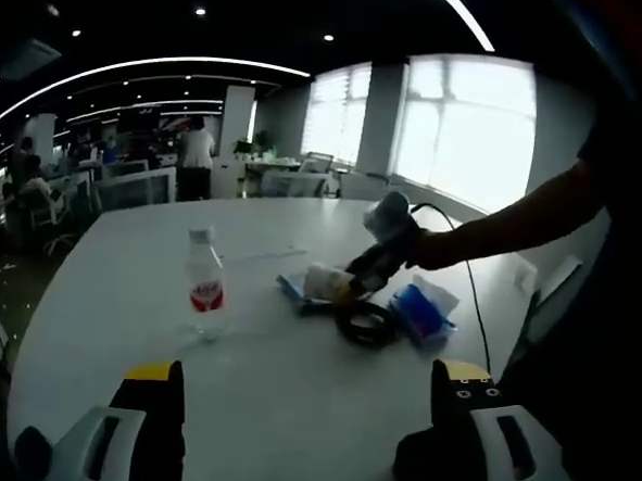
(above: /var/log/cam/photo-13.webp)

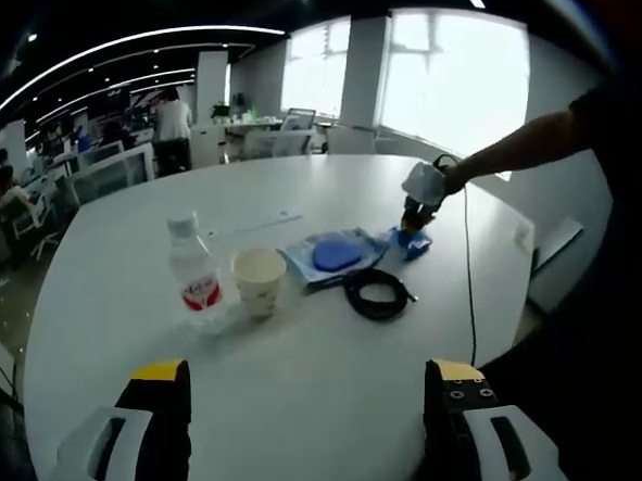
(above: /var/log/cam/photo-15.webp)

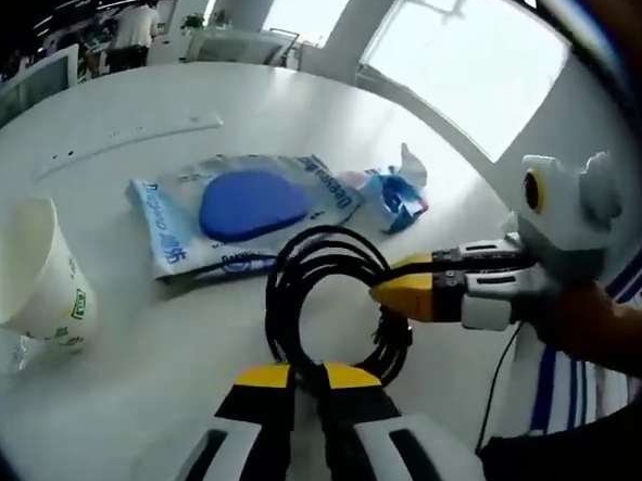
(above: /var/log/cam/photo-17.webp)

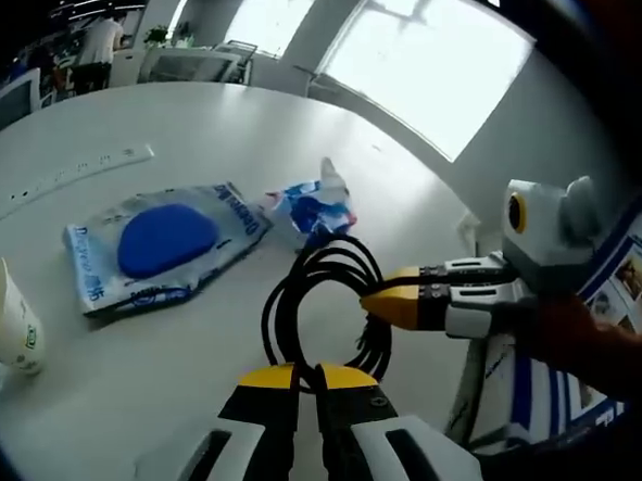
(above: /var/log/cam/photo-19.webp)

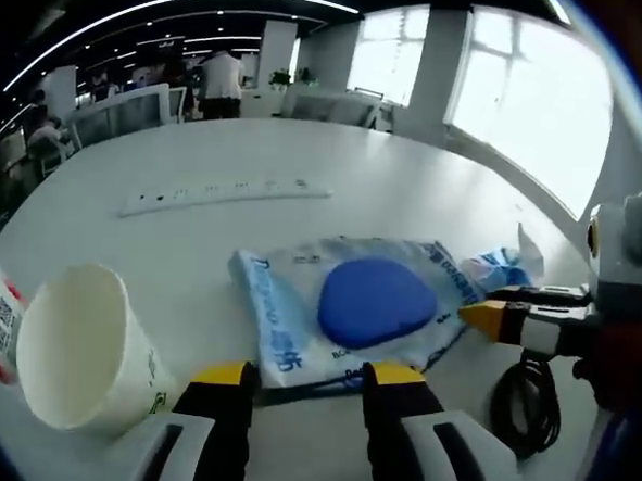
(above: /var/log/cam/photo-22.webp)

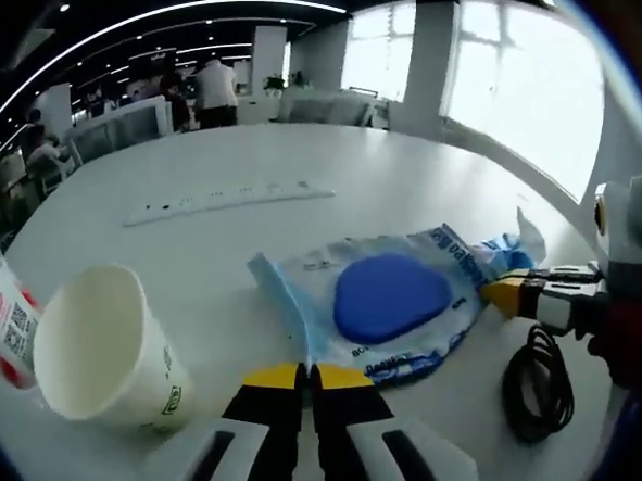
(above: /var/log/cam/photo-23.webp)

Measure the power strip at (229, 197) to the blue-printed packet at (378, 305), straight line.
23.1 cm.

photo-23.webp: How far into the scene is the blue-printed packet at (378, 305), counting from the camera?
15.7 cm.

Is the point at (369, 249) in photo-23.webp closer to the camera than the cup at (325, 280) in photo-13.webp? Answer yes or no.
Yes.

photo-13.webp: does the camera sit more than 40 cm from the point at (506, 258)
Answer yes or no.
Yes.

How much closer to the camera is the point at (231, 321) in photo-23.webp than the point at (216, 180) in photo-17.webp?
3.9 cm.

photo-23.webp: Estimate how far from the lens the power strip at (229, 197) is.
28.4 cm.

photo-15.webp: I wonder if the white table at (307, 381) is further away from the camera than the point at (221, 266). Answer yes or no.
No.

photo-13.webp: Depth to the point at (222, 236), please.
62.9 cm.

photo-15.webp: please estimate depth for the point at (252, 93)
423.7 cm.

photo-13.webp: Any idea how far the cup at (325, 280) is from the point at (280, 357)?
15.4 cm.

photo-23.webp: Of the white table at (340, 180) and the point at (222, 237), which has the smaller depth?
The point at (222, 237).

